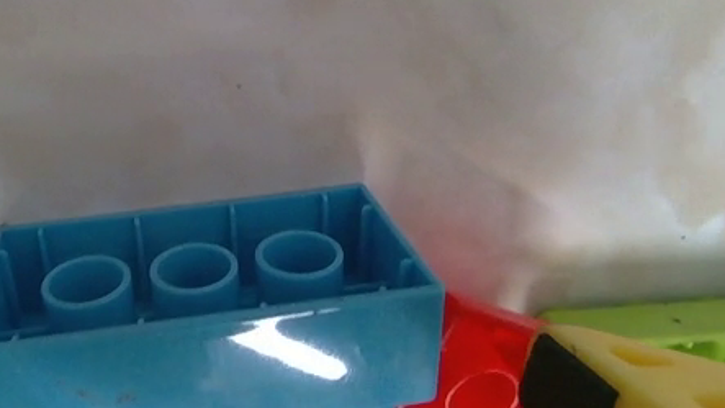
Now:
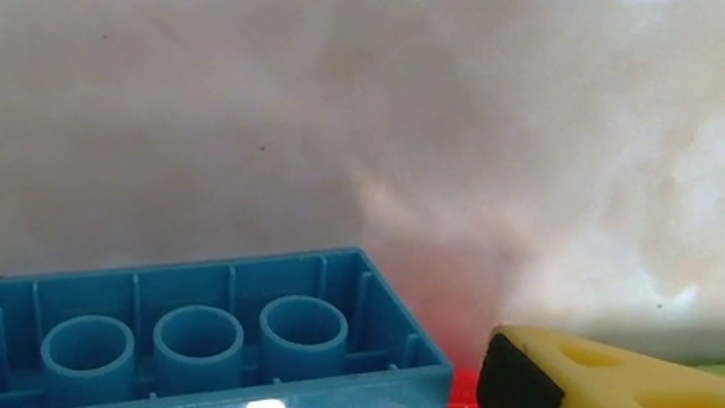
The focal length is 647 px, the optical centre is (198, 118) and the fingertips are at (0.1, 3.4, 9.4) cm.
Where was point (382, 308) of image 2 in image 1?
[381, 238]
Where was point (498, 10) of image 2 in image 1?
out of view
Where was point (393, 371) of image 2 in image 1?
[382, 292]
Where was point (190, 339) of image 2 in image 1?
[186, 273]
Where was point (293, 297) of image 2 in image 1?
[290, 231]
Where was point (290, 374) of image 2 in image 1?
[279, 299]
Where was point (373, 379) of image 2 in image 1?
[362, 300]
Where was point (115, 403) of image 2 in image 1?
[106, 328]
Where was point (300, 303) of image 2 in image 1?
[297, 237]
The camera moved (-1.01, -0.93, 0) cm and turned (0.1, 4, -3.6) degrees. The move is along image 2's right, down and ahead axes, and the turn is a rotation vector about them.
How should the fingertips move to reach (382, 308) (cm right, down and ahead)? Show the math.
Match in image 1: (381, 238)
Lens distortion: small
Corrected for the turn = (381, 238) rotated by (-0.1, -4, 3.6) degrees = (325, 247)
Parallax in y = 247 - 308 = -61 px
Pixels from centre = 247 - 118 = 129 px
Depth = (focal length * move down - pixels from centre * move ahead) / parallax = (647 * (-0.93) - 129 * 0) / (-61) = (-601.71 - 0) / (-61) = -601.71 / (-61) = 9.9 cm
Right of the camera = (x - centre x) * depth / focal length = (382 - 198) * 9.9 / 647 = 2.8 cm
Down from the camera = (y - centre y) * depth / focal length = (308 - 118) * 9.9 / 647 = 2.9 cm
Offset = (right, down, depth) - fingertips = (2.8, 2.9, 9.9) - (0.1, 3.4, 9.4) = (2.7, -0.5, 0.5) cm
Between the fingers? maybe
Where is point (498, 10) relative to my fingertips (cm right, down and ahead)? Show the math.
Match in image 1: out of view, so can't triangulate
Depth ≈ 10.2 cm
Right of the camera = (x - centre x) * depth / focal length = (498 - 198) * 10.2 / 647 = 4.7 cm
Down from the camera = (y - centre y) * depth / focal length = (10 - 118) * 10.2 / 647 = -1.7 cm
Offset = (right, down, depth) - fingertips = (4.7, -1.7, 10.2) - (0.1, 3.4, 9.4) = (4.6, -5.1, 0.8) cm
Between the fingers? no
